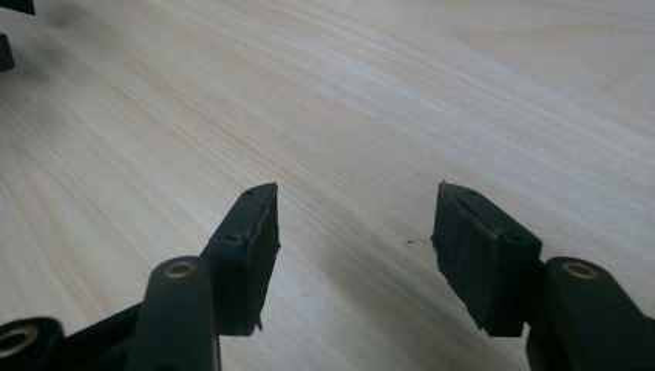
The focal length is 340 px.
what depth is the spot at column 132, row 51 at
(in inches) 8.0 in.
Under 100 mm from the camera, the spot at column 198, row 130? No.
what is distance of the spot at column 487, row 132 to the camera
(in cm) 13.1 cm from the camera.
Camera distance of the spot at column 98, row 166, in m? Close to 0.180 m.
